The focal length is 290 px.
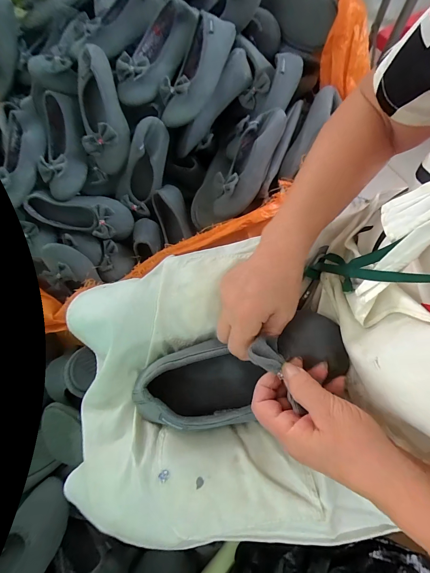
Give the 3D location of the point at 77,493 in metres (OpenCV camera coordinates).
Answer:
(-0.166, 0.250, 0.349)

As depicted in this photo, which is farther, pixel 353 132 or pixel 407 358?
pixel 353 132

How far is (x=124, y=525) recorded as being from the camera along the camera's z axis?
293 mm

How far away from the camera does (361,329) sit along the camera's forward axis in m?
0.27

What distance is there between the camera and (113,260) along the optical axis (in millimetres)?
683

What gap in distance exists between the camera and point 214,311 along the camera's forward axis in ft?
1.13

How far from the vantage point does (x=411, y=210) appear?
0.19 m

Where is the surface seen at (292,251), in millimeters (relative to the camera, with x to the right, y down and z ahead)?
(76, -35, 284)

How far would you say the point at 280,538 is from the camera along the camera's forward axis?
302 mm

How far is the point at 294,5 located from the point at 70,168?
2.056 ft

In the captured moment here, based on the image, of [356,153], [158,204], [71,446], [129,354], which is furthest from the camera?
[158,204]

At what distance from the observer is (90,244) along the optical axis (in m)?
0.68

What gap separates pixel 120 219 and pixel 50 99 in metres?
0.30

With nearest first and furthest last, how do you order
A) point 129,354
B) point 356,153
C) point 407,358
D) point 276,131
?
point 407,358 → point 356,153 → point 129,354 → point 276,131

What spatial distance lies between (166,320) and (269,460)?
7.16 inches

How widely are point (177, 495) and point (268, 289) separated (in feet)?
0.71

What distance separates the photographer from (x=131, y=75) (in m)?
0.62

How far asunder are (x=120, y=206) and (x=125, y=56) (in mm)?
310

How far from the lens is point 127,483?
11.32 inches

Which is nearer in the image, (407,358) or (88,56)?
(407,358)

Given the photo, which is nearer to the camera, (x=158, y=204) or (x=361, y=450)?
(x=361, y=450)

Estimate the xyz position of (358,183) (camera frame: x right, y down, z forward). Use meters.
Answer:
(0.154, -0.111, 0.312)

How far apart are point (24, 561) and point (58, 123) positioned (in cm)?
86.0
